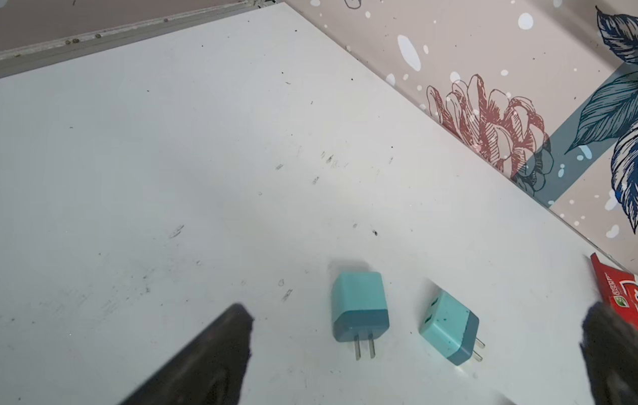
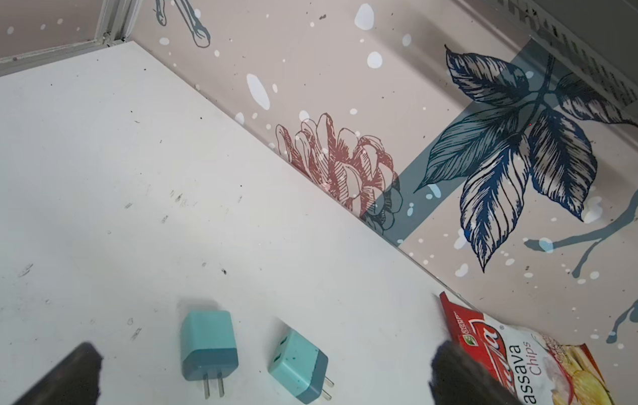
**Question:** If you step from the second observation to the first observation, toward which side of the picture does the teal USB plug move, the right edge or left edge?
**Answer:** right edge

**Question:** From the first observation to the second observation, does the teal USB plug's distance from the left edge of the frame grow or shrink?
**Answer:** shrink

